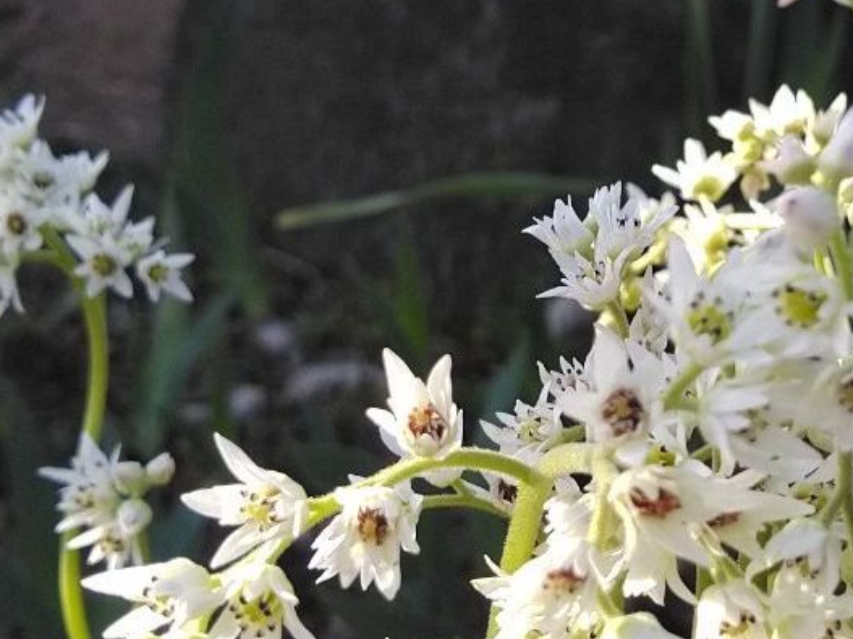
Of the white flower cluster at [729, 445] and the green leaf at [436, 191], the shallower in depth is the white flower cluster.
